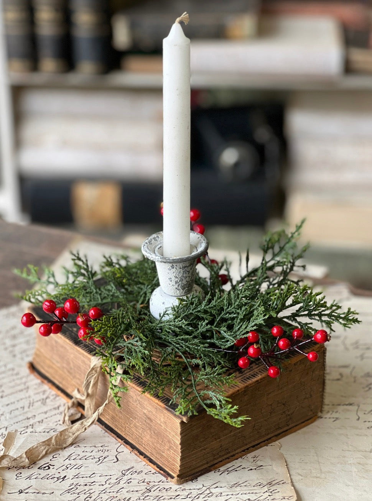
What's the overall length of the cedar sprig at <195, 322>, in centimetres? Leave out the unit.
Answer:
26.6
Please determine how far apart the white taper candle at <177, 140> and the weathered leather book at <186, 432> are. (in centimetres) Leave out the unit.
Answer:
22.1
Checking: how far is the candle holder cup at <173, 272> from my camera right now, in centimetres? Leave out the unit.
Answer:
74.7
